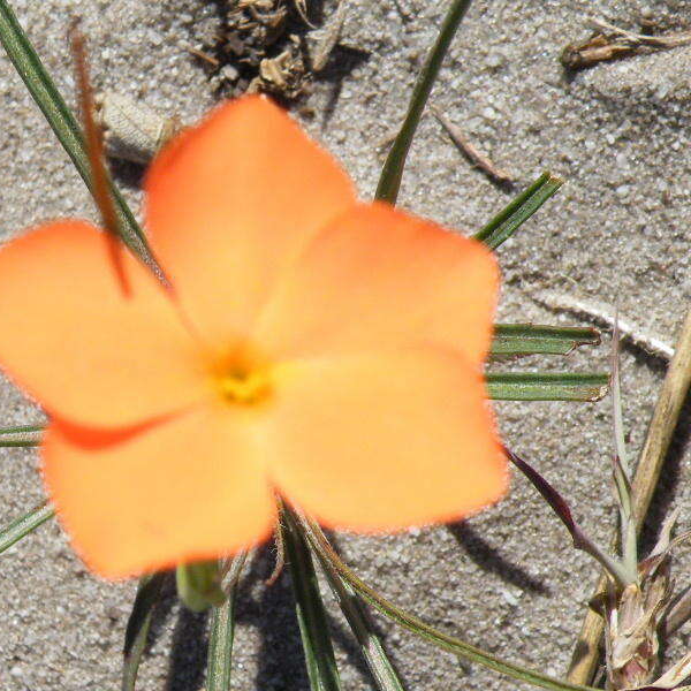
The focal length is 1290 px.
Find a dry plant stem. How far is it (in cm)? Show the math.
Pixel: (98, 157)
Edges: (73, 25), (126, 295)
Size in the image = sqrt((126 - 73)^2 + (295 - 25)^2) = 275 px
True size: about 1.8 cm
Distance = focal length * true size / size in the image = 1290 * 1.8 / 275 = 8.4 cm
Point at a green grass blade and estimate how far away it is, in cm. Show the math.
Pixel: (546, 386)
Edges: (486, 386), (607, 386)
Size in the image = 607 - 486 = 121 px
True size: about 1.2 cm
Distance = focal length * true size / size in the image = 1290 * 1.2 / 121 = 12.8 cm
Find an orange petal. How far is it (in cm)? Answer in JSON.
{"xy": [81, 329], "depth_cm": 9.3}
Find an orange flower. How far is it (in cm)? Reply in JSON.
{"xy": [250, 355], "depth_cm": 9.7}
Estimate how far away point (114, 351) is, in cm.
9.4
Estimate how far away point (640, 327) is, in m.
0.14
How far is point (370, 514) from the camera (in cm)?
9.1
